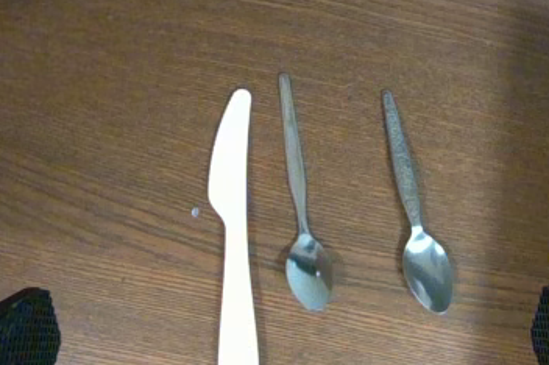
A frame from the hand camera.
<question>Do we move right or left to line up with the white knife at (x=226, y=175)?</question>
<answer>Left</answer>
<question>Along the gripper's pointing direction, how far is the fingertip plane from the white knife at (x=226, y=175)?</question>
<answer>192 millimetres</answer>
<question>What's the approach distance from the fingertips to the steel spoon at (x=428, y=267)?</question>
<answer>163 millimetres</answer>
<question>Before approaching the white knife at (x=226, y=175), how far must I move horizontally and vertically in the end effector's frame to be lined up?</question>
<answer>43 millimetres left / 83 millimetres down</answer>
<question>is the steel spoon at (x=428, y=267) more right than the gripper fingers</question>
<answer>Yes</answer>
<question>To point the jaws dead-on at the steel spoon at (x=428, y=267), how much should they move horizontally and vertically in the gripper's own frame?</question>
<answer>76 millimetres right / 128 millimetres down</answer>
